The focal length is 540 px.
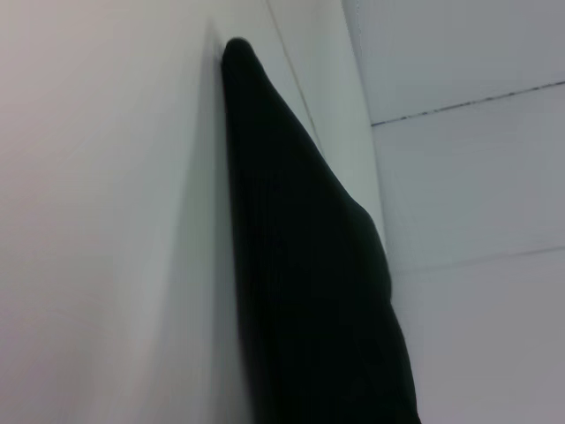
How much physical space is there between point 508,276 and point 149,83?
0.846 m

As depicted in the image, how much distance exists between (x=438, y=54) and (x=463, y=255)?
39.0 centimetres

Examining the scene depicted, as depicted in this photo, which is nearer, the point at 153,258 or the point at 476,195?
the point at 153,258

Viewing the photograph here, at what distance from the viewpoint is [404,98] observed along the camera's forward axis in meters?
1.111

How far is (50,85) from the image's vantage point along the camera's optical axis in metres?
0.128

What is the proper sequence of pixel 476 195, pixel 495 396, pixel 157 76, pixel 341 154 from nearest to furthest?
1. pixel 157 76
2. pixel 341 154
3. pixel 495 396
4. pixel 476 195

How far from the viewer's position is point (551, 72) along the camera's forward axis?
1.052 metres

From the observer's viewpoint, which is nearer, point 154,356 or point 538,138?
point 154,356

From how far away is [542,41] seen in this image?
100.6 centimetres

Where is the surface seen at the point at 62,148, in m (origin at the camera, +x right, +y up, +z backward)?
(-0.050, 0.016, -0.128)

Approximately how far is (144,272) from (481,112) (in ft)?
3.437

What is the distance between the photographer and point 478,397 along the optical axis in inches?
32.13

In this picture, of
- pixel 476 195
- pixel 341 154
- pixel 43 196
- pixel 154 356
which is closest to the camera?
pixel 43 196

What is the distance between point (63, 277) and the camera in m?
0.120

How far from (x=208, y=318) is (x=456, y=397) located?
741mm

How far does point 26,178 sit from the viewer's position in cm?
11.5

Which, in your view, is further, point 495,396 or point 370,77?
point 370,77

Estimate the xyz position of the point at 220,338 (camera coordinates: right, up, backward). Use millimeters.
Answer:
(-21, -46, -199)

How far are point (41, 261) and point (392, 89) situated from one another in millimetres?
1056

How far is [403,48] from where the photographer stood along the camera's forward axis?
1.028m

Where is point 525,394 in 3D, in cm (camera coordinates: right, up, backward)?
(36.6, -26.4, -79.7)

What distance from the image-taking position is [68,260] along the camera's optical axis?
12.3cm

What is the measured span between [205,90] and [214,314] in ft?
0.310
